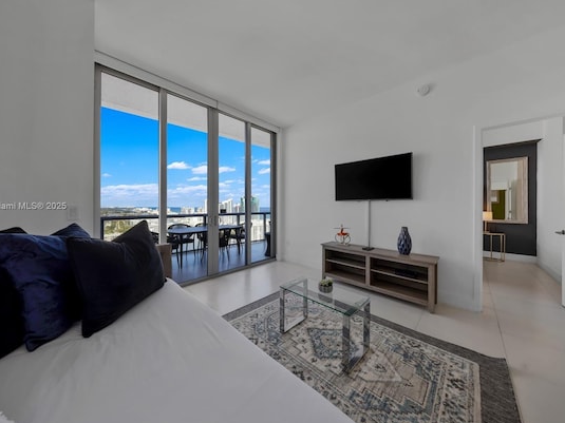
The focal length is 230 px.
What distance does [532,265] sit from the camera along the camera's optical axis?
14.4 ft

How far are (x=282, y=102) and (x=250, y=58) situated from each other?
1.11m

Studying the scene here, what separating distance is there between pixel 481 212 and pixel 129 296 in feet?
10.7

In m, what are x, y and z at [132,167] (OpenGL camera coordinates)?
(-1.97, 0.58, -2.88)

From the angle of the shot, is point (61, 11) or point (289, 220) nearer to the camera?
point (61, 11)

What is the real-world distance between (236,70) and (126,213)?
2.25 meters

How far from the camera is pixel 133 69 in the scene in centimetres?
248

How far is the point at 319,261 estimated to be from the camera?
406 cm

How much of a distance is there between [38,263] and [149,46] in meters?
2.34

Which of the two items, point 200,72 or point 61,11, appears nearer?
point 61,11

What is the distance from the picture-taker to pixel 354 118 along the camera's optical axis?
11.7 ft

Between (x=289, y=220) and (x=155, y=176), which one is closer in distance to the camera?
(x=155, y=176)

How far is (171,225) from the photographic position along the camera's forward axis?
155 inches

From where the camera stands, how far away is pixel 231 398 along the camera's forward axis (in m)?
0.64

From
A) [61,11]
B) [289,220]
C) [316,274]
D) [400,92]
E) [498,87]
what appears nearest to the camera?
[61,11]

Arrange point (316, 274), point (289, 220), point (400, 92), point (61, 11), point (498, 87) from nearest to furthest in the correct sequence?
point (61, 11)
point (498, 87)
point (400, 92)
point (316, 274)
point (289, 220)

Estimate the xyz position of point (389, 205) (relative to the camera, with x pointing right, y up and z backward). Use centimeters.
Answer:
(144, 9, -327)

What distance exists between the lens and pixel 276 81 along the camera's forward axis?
2944 mm

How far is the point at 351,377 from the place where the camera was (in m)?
1.56

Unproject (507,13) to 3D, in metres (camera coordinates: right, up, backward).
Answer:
(1.85, 1.65, -2.00)

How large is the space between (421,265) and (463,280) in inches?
21.0

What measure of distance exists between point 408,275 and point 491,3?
254 centimetres

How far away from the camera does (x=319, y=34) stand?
2.18 metres
